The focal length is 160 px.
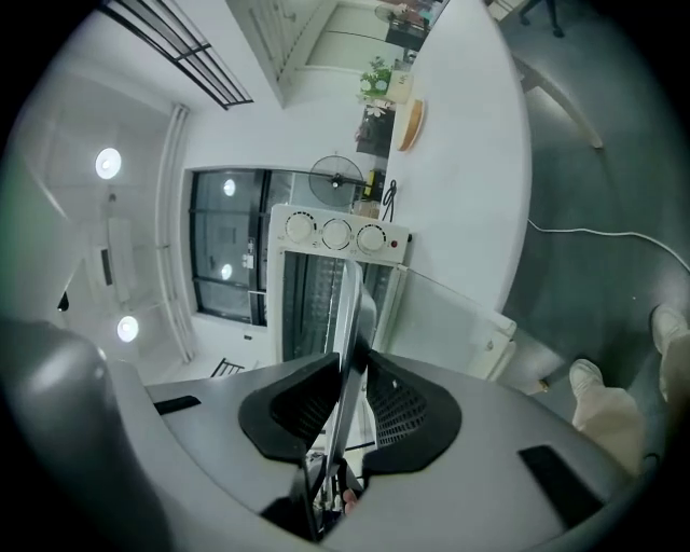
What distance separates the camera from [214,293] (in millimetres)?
3242

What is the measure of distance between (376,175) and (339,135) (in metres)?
1.034

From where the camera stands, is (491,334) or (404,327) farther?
(404,327)

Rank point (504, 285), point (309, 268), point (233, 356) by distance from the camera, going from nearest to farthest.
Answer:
point (504, 285) → point (309, 268) → point (233, 356)

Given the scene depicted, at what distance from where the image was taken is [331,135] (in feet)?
7.478

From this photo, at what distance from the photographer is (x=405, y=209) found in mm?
362

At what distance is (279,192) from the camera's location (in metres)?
2.755

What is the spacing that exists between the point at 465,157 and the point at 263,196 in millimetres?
3464

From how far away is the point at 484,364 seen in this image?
116 millimetres

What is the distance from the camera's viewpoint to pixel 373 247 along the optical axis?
0.271 metres

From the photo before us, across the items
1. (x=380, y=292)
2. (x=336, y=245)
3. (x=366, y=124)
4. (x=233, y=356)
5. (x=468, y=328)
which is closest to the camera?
(x=468, y=328)

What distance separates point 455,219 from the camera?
0.188 m

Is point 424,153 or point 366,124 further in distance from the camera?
point 366,124

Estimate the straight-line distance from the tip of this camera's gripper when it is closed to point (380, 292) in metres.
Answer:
0.247

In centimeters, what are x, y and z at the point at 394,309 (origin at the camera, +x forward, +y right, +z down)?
(31.1, 7.9, 6.8)

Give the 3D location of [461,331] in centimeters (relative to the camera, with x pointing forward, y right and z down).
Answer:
(15.6, 12.0, 6.2)

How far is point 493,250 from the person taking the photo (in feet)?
0.423

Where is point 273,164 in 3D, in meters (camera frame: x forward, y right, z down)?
(2.369, -1.414, -1.958)

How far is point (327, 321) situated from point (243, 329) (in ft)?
12.103

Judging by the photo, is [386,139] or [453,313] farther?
[386,139]

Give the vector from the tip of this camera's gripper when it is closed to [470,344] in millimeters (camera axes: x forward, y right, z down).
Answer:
(34, 128, 18)

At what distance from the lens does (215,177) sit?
253.3cm

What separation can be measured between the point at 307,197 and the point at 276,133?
4.417ft

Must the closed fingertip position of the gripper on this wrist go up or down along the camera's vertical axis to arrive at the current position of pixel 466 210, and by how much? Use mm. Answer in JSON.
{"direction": "up", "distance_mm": 133}

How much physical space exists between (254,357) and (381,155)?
496.7 cm

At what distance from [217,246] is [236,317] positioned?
176.0 cm

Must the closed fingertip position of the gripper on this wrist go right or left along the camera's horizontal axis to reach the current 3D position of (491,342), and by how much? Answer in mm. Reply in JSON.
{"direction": "right", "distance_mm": 132}
